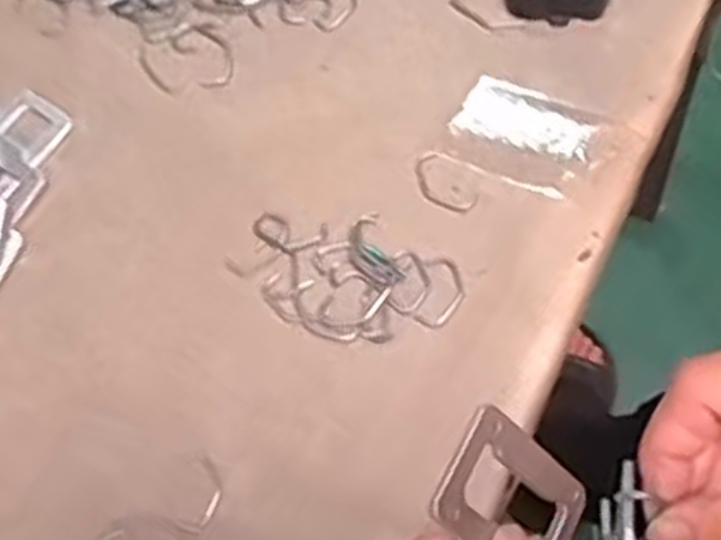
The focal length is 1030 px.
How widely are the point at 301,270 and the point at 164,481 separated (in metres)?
0.106

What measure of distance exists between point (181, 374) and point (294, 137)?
122 millimetres

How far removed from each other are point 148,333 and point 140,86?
4.94 inches

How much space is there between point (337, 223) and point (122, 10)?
0.160 metres

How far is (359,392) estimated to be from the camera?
1.419 feet

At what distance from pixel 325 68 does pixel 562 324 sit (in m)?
0.170

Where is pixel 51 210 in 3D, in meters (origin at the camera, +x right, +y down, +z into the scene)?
(-0.137, -0.026, 0.487)

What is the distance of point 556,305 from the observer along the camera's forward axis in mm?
436

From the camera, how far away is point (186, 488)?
429 mm

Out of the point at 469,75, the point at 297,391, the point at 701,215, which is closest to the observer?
the point at 297,391

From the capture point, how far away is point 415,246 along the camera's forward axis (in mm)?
456

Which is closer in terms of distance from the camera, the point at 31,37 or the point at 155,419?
the point at 155,419

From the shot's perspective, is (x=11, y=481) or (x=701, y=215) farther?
(x=701, y=215)

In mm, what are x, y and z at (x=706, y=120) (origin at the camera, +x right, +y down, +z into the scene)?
(456, -197, 1317)

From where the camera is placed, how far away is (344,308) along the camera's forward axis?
448 millimetres

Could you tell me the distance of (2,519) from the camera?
1.434 feet

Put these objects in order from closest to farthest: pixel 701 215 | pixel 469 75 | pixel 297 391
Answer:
pixel 297 391 < pixel 469 75 < pixel 701 215

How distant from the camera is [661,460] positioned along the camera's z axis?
0.859 feet

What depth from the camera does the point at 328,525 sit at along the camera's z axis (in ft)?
1.355

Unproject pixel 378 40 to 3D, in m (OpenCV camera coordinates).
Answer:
(0.011, -0.110, 0.501)

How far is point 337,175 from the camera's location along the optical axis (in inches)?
18.71

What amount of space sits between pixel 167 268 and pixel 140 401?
61 mm
